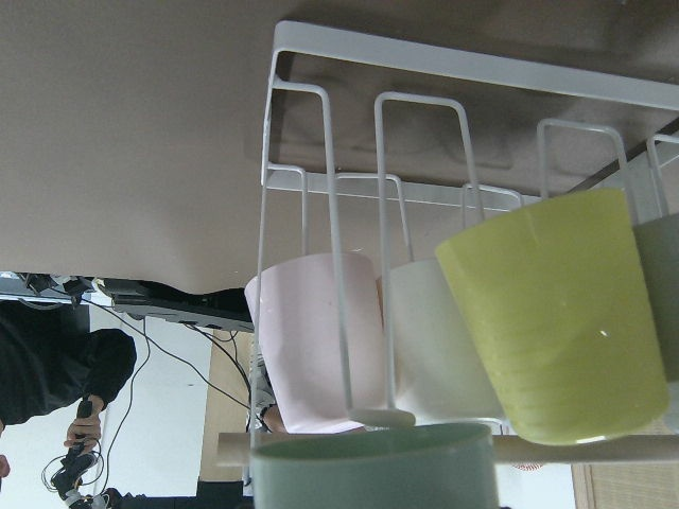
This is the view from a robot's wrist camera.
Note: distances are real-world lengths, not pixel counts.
Prompt: If I drew a straight line from the spot at (195, 275) to the spot at (58, 396), how long would it be?
Response: 1364 mm

Prompt: Length of the straight line joining the spot at (512, 178) and the spot at (150, 115)?
Response: 232 mm

Prompt: Give me the depth of the spot at (195, 275).
Response: 576 mm

Prompt: Of the spot at (197, 310) and the spot at (58, 396), which sits deeper in the scene?
Response: the spot at (58, 396)

